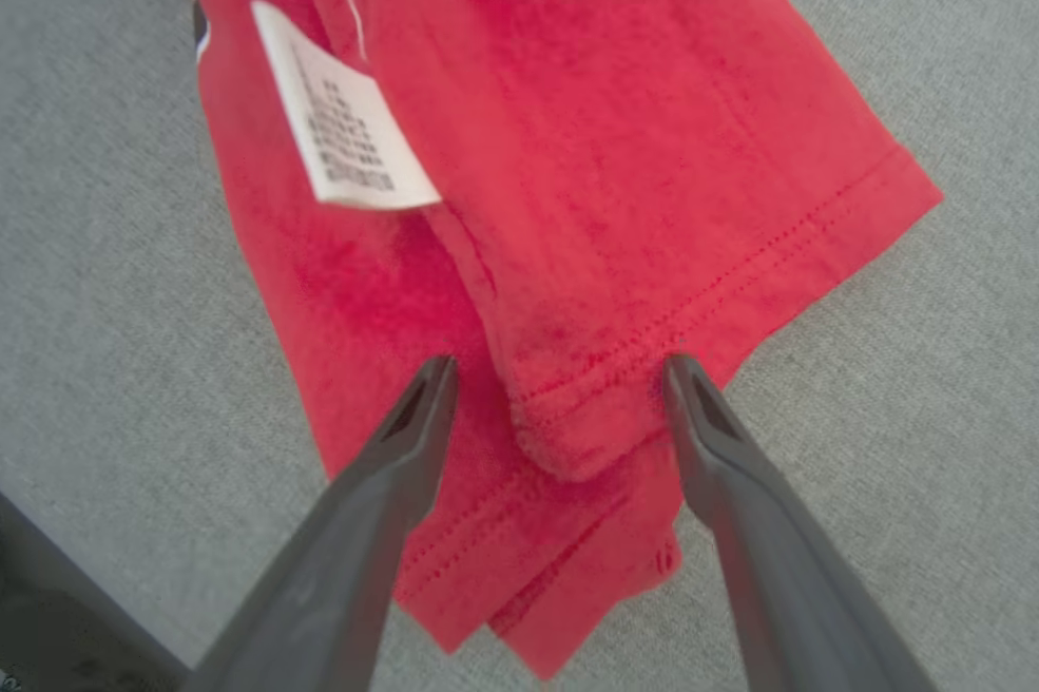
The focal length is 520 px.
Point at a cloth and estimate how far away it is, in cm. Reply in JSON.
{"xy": [678, 191], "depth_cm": 12.0}
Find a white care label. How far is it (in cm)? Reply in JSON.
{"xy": [364, 170], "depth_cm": 7.9}
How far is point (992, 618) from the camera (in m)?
0.126
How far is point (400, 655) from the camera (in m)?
0.119
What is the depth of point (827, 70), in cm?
12.6
